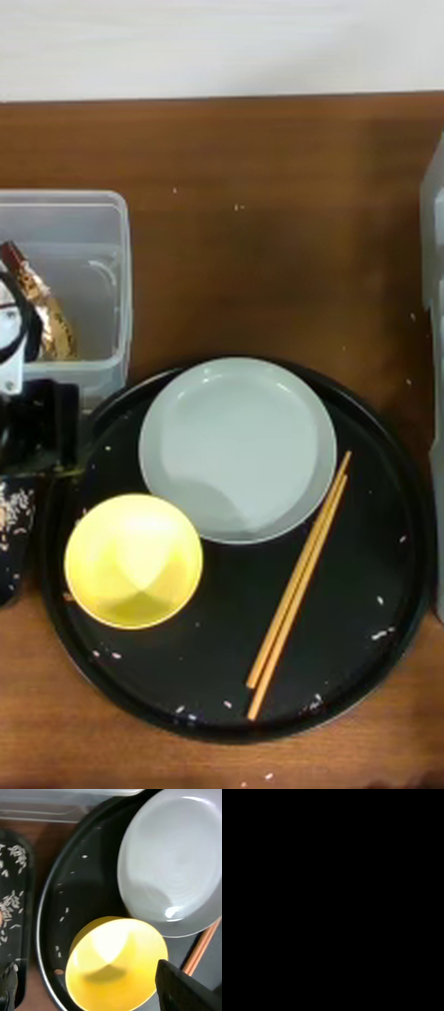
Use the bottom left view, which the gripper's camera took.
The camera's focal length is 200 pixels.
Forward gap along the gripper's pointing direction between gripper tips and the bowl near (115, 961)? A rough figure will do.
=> Roughly 0.13 metres.
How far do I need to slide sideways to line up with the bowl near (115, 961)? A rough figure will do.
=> It comes to 0.04 metres to the right.
